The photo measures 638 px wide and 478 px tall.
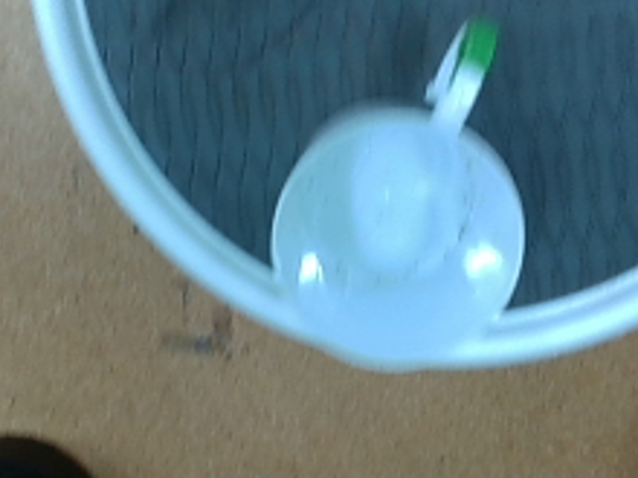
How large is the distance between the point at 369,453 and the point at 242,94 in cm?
31.1

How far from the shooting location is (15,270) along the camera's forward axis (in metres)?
0.537

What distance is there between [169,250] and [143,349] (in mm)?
232

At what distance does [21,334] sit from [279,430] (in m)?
0.172

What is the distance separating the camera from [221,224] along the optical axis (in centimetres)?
34.2

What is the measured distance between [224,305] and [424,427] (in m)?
0.147

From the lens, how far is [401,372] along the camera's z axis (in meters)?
0.551

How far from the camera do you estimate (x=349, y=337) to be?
0.883 feet

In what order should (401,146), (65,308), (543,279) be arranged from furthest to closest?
(65,308), (543,279), (401,146)

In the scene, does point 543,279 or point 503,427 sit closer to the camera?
point 543,279

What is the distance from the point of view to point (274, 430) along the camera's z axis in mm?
564

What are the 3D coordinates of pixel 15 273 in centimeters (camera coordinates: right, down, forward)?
(-18.5, 2.1, 53.7)

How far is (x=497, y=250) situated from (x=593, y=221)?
0.256 feet

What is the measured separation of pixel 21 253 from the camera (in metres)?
0.534

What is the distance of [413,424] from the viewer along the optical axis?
561 mm

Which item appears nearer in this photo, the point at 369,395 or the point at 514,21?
the point at 514,21

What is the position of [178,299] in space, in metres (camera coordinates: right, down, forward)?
(-0.086, 0.037, 0.540)

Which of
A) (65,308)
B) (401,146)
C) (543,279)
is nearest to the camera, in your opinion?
(401,146)

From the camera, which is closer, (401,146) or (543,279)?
(401,146)

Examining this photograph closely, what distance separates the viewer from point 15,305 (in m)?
0.543

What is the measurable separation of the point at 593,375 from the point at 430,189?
0.277 metres

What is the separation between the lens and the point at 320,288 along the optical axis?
0.285 metres

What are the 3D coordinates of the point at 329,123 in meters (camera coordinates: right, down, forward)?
(0.004, -0.044, 0.331)
